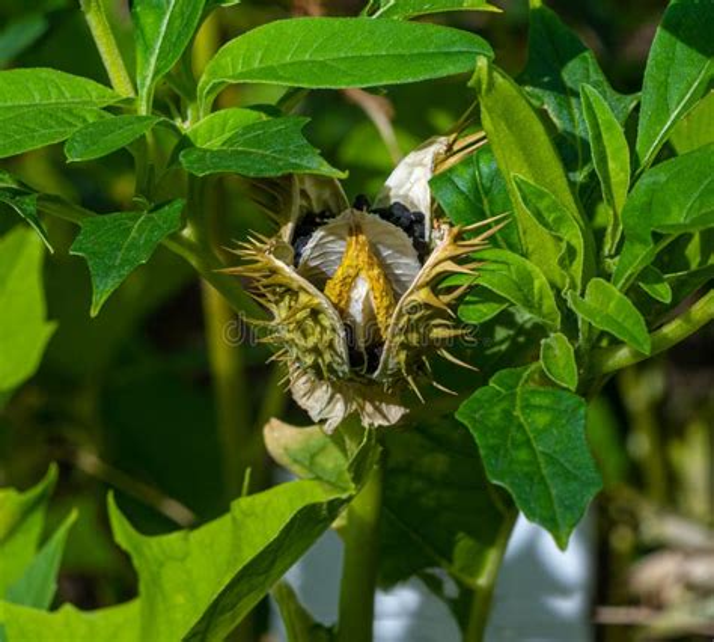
The camera sees the broad green leaf at (341, 55) at a depth of 37.4 cm.
A straight line from the broad green leaf at (341, 55) to the spiny seed pod at (360, 290) would be 4.3 cm long.
Seen from the camera, of pixel (439, 327) and pixel (285, 449) the further one is pixel (285, 449).
The distance between the lens and pixel (619, 193) is 38.8 cm.
Seen from the camera, the spiny seed pod lies at a depth of 38.5 cm.
distance from pixel (619, 193) to pixel (285, 449) is roughly 10.2 cm
